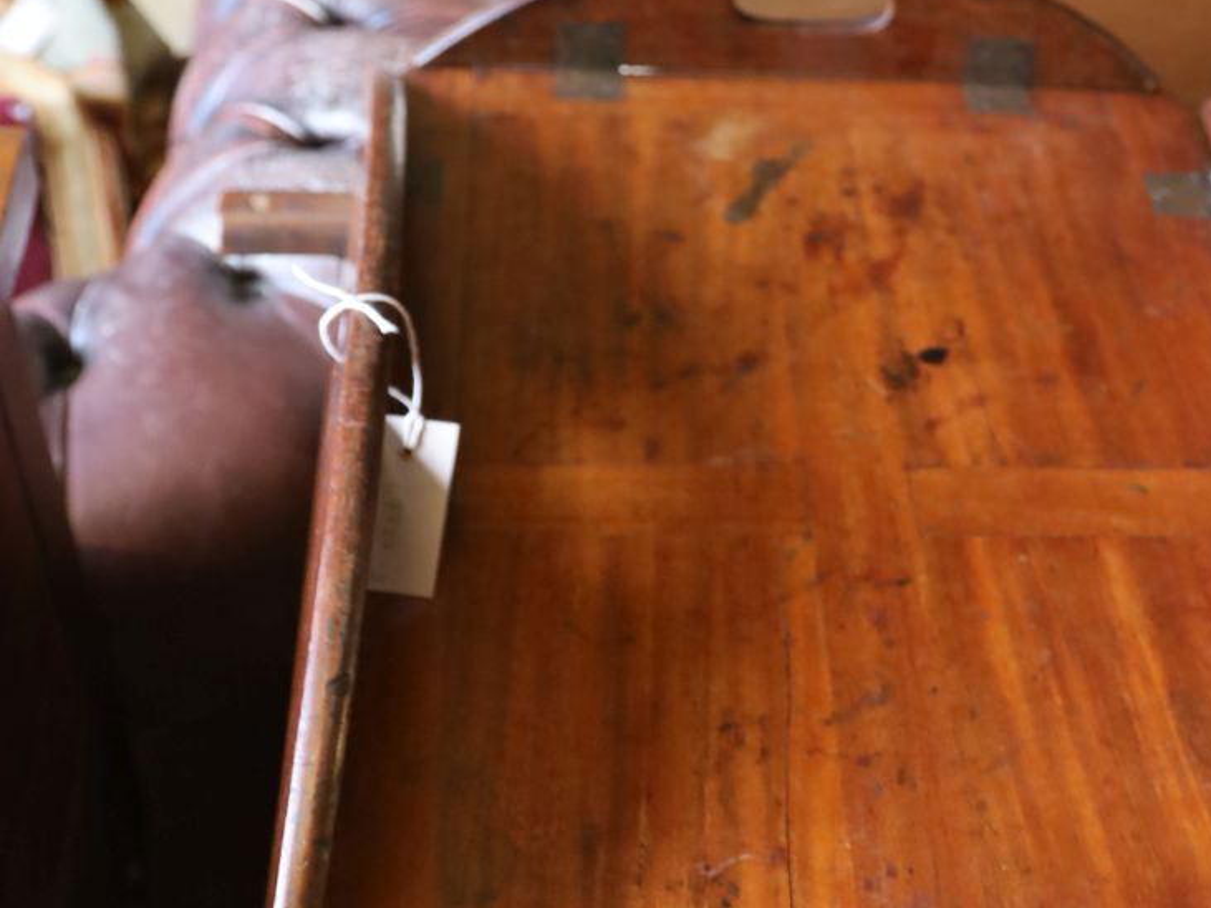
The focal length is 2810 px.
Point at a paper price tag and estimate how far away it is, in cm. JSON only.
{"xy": [413, 509], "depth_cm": 126.8}
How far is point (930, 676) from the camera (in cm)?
124.0
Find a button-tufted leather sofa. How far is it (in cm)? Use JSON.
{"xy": [217, 345], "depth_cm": 168.0}
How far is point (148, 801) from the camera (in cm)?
169.3
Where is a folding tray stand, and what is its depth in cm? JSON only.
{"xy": [910, 726], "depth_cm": 122.0}
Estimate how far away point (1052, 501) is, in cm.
132.0
